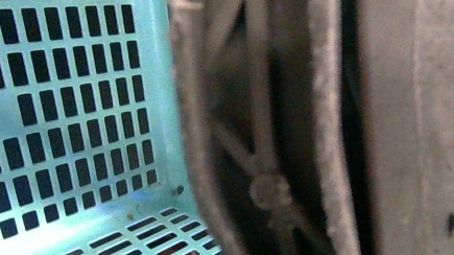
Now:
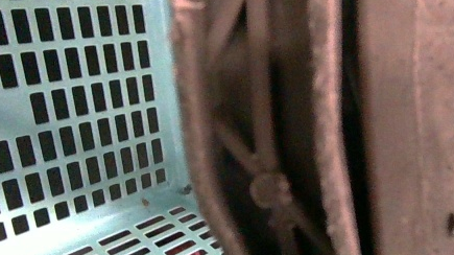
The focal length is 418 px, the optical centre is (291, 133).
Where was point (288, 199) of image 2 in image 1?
moved
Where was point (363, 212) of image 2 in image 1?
on the gripper
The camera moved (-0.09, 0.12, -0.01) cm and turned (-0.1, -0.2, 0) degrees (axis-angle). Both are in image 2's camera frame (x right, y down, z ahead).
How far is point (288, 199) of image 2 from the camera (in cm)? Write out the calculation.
Match in image 1: it moved, so can't triangulate
Estimated depth ~ 5.7 cm
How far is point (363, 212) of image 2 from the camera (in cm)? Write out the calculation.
Match in image 1: it moves with the camera, so can't triangulate
Estimated depth ~ 5.4 cm
